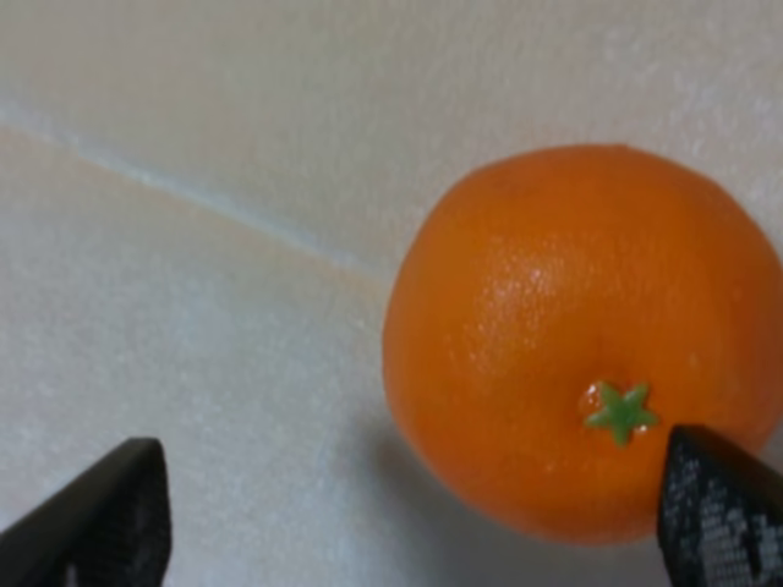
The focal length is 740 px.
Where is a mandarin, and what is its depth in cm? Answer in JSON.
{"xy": [582, 338], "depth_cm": 11.3}
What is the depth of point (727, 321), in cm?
11.4
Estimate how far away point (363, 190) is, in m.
0.167
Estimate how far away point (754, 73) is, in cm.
15.5
